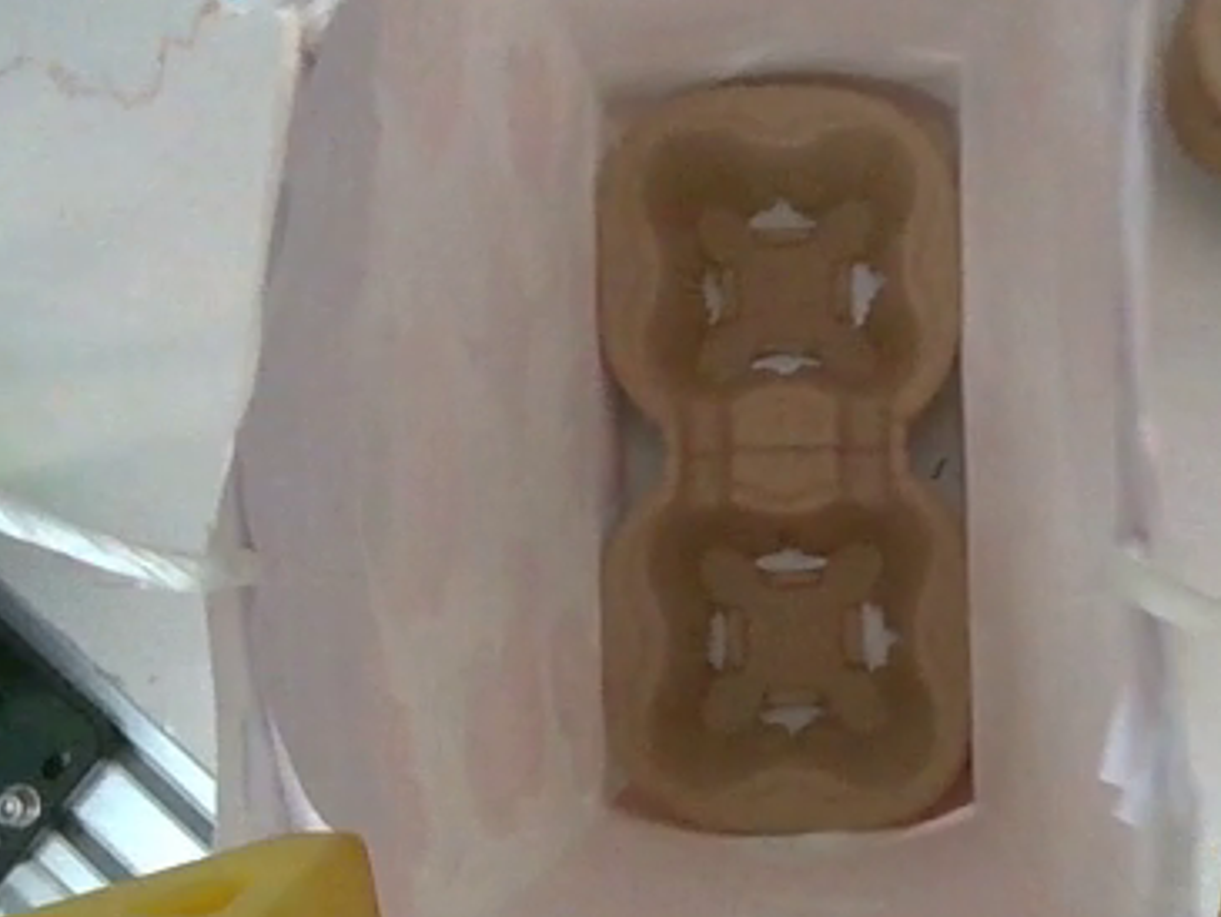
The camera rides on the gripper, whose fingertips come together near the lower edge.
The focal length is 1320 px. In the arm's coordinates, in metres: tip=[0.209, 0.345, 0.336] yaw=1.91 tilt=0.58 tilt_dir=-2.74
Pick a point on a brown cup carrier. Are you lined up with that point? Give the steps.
Brown cup carrier: at (784, 450)
Spot straight below the gripper: (843, 658)
Offset right in the image ≈ -0.016 m
Offset up in the image ≈ 0.062 m
Image right, in the arm's axes = (cos(yaw), sin(yaw)) = (cos(1.91), sin(1.91)) = (-0.333, 0.943)
Image up, in the arm's axes = (-sin(yaw), cos(yaw)) = (-0.943, -0.333)
Move = offset right × image right + offset up × image up = -0.016 × (-0.333, 0.943) + 0.062 × (-0.943, -0.333) = (-0.053, -0.036) m
New position = tip + move = (0.209, 0.345) + (-0.053, -0.036) = (0.156, 0.309) m
Length of the move = √((-0.053)² + (-0.036)²) = 0.064 m
Lined up (within 0.02 m)? 0.064 ≥ 0.02, so no
